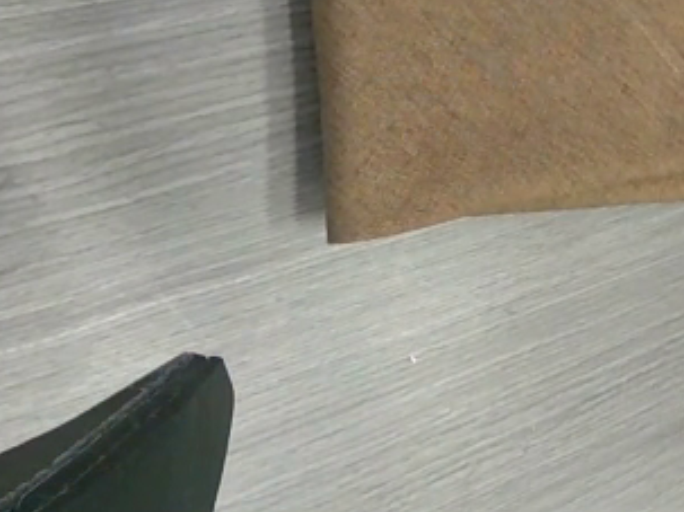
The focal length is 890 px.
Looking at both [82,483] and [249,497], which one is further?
[249,497]

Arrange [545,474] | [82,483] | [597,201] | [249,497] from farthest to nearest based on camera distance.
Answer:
1. [545,474]
2. [597,201]
3. [249,497]
4. [82,483]

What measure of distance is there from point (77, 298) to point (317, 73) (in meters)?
0.106

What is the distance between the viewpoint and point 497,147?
1.060 feet

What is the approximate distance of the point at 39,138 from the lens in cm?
28.8

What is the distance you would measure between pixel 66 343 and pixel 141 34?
10.2 centimetres

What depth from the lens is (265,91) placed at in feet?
1.017

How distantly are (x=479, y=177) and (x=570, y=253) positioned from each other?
0.075m

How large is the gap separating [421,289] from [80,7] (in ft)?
0.502

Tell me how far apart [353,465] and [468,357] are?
62 mm

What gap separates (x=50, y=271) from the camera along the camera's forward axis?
0.295 metres

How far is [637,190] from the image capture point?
1.189ft

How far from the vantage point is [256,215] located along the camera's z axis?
0.316 m

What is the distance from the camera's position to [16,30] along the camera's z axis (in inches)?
11.04

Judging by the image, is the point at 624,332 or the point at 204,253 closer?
the point at 204,253

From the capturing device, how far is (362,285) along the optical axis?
33.5cm

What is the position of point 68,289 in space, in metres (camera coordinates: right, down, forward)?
(-0.086, 0.011, 0.298)

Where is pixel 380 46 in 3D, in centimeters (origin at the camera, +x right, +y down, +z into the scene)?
(1.3, -7.0, 29.7)

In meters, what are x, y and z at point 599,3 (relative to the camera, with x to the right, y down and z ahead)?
(0.104, -0.102, 0.347)

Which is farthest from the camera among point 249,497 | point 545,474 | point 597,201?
point 545,474

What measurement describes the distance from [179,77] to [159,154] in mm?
26

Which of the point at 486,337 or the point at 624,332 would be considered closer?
the point at 486,337

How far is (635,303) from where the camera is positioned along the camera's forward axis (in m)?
0.385
